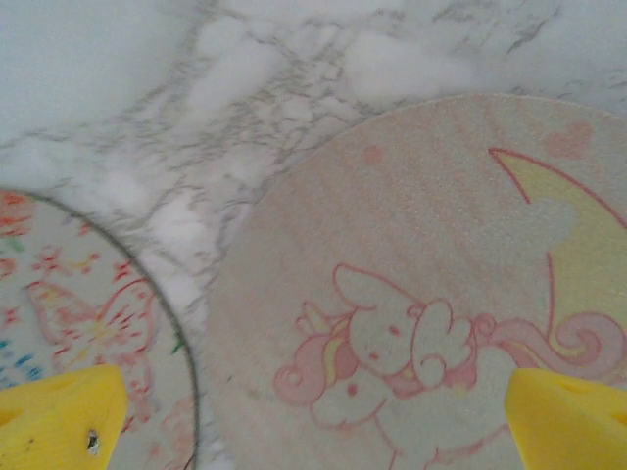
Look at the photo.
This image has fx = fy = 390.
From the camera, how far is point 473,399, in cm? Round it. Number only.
13
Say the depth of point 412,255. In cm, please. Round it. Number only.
12
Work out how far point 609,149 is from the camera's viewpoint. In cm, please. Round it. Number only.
11
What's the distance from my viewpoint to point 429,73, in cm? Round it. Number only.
12
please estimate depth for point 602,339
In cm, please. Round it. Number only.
12
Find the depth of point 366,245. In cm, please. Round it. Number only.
13
